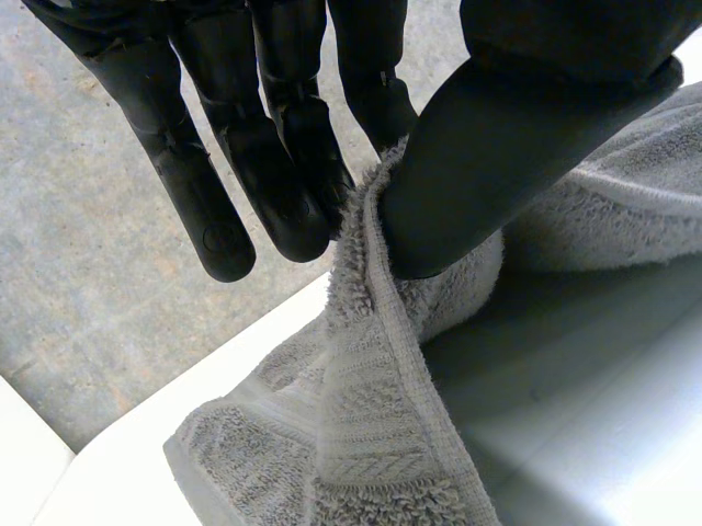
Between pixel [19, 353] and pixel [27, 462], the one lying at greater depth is pixel [19, 353].
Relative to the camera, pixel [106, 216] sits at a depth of 0.60 metres.
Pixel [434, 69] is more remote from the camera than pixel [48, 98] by 0.16 metres.
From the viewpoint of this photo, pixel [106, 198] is 0.60 metres away.
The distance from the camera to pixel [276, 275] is 0.68 metres.
